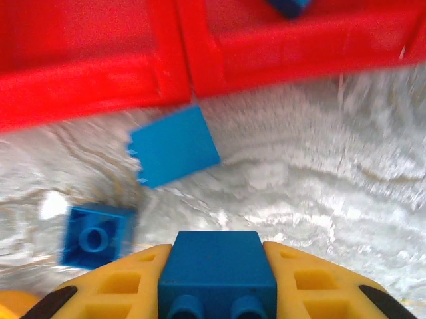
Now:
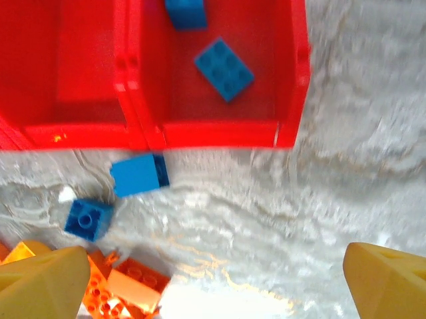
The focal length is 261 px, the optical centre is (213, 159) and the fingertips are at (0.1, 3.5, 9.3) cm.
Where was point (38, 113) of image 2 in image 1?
out of view
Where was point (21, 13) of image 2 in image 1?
out of view
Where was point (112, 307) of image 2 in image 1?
out of view
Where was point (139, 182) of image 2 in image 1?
[182, 156]
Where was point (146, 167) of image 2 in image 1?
[191, 128]
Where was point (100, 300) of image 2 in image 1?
out of view
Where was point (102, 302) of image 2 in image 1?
out of view
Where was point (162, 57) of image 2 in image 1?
out of view
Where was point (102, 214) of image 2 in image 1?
[121, 224]
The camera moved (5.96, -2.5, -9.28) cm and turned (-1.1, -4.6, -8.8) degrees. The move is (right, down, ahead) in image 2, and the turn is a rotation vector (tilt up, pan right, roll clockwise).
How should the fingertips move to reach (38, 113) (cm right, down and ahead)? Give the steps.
Match in image 1: out of view, so can't triangulate
Depth by eye ≈ 23.7 cm
Right of the camera ≈ -16.2 cm
Down from the camera ≈ -4.3 cm
From the fingertips = (right, down, depth) − fingertips = (-16.2, -4.3, 23.7) − (0.1, 3.5, 9.3) = (-16.3, -7.8, 14.4) cm
If I closed now, would that point be between the fingertips? no
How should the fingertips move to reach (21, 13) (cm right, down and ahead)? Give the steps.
Match in image 1: out of view, so can't triangulate
Depth by eye ≈ 22.0 cm
Right of the camera ≈ -16.4 cm
Down from the camera ≈ -12.5 cm
From the fingertips = (right, down, depth) − fingertips = (-16.4, -12.5, 22.0) − (0.1, 3.5, 9.3) = (-16.5, -16.0, 12.7) cm
If I closed now, would that point be between the fingertips? no
